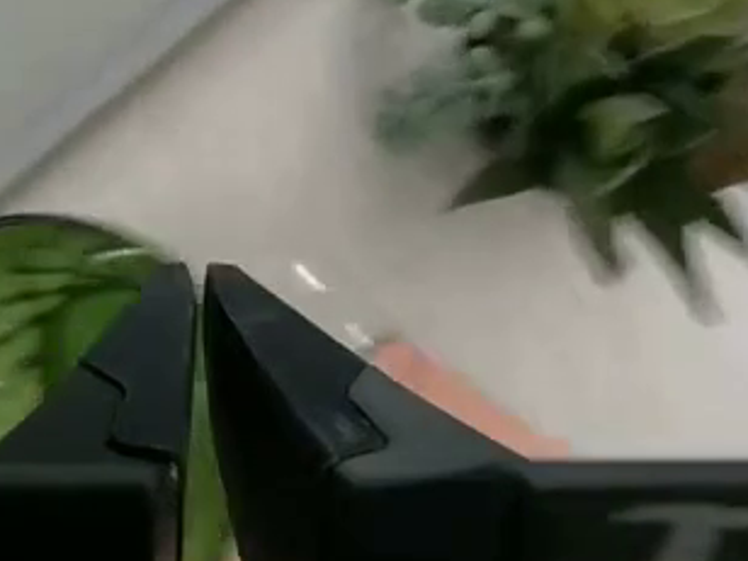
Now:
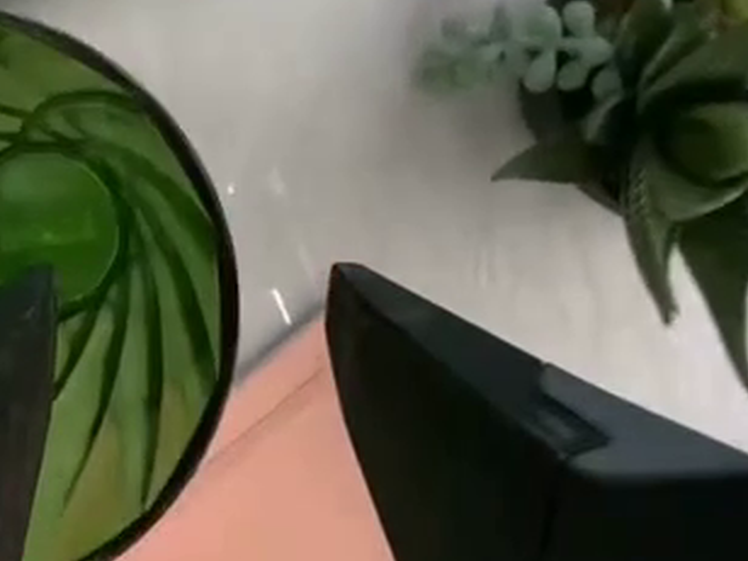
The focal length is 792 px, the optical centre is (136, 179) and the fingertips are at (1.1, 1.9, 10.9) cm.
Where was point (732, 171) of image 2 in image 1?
[612, 151]
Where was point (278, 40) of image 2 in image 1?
[260, 145]
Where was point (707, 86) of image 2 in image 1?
[584, 88]
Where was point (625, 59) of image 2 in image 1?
[525, 82]
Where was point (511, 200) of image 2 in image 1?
[509, 217]
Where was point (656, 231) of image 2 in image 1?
[595, 211]
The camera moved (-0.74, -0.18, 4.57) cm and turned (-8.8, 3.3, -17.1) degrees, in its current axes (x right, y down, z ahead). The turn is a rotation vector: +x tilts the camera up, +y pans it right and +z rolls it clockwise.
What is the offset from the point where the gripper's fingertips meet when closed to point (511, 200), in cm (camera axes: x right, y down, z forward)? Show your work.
Same point in image 1: (509, 217)
Lens distortion: small
Corrected for the turn = (509, 217) rotated by (8.8, -3.3, 17.1) degrees = (444, 196)
Disparity in x = 444 - 511 = -67 px
Pixels from centre = 444 - 136 = 308 px
Depth = (focal length × move right - pixels from centre × move ahead) / disparity = (792 × (-0.74) - 308 × 4.57) / (-67) = (-586.08 - 1407.56) / (-67) = -1993.64 / (-67) = 29.8 cm
Right of the camera = (x - centre x) × depth / focal length = (511 - 136) × 29.8 / 792 = 14.1 cm
Down from the camera = (y - centre y) × depth / focal length = (200 - 179) × 29.8 / 792 = 0.8 cm
From the fingertips = (right, down, depth) - fingertips = (14.1, 0.8, 29.8) - (1.1, 1.9, 10.9) = (13.0, -1.1, 18.9) cm
Between the fingers? no
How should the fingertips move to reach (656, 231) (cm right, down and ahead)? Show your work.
Same point in image 1: (595, 211)
Lens distortion: small
Corrected for the turn = (595, 211) rotated by (8.8, -3.3, 17.1) degrees = (523, 214)
Disparity in x = 523 - 656 = -133 px
Pixels from centre = 523 - 136 = 387 px
Depth = (focal length × move right - pixels from centre × move ahead) / disparity = (792 × (-0.74) - 387 × 4.57) / (-133) = (-586.08 - 1768.59) / (-133) = -2354.67 / (-133) = 17.7 cm
Right of the camera ≈ 11.8 cm
Down from the camera ≈ 1.2 cm
From the fingertips = (right, down, depth) - fingertips = (11.8, 1.2, 17.7) - (1.1, 1.9, 10.9) = (10.7, -0.7, 6.8) cm
Between the fingers? no
